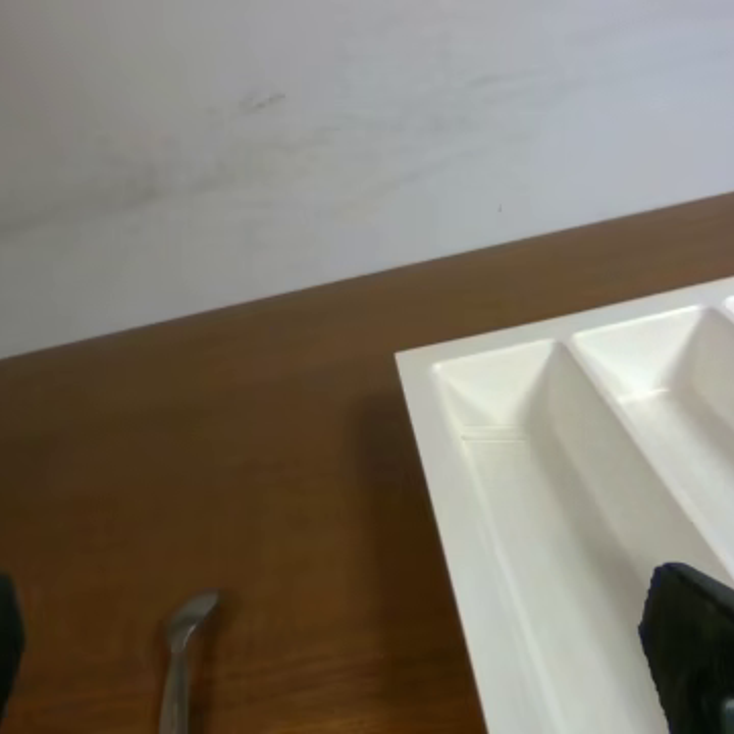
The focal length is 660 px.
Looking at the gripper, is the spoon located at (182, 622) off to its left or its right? left
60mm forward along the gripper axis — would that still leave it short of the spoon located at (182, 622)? yes
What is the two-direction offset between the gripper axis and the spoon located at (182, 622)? left: 73mm; down: 174mm
